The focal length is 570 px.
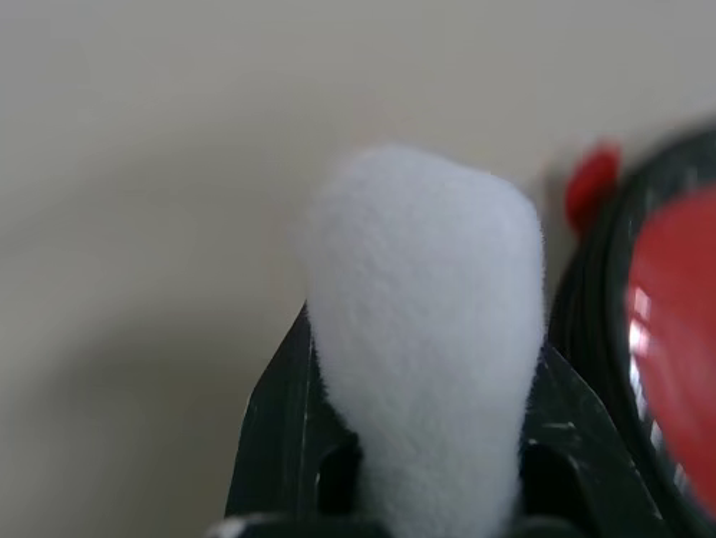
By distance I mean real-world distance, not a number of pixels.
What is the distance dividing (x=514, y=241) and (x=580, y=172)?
0.104m

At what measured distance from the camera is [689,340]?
137 millimetres

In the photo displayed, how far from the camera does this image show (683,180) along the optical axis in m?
0.157

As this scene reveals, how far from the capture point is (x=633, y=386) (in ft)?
0.410

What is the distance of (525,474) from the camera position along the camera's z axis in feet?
0.207

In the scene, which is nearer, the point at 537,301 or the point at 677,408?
the point at 537,301

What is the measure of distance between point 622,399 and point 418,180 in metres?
0.083

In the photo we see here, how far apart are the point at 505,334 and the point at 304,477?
26 millimetres

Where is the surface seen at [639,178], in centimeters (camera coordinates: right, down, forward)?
(7.7, -2.5, 15.4)

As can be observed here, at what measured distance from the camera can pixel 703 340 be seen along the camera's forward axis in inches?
5.44

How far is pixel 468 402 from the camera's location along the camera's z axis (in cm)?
6.0

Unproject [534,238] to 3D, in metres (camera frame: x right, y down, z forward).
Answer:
(0.022, -0.004, 0.070)

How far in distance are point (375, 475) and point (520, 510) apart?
0.054 feet

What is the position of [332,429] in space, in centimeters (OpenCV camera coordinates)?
(-0.3, 1.7, 6.2)

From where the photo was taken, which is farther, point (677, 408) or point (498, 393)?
point (677, 408)

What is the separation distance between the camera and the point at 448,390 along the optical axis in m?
0.060

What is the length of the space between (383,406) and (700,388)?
10.6cm

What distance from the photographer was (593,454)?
6.1 centimetres

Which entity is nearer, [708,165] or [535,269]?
[535,269]

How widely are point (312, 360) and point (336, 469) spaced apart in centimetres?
1.4

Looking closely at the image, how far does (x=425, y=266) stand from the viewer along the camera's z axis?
0.062 meters
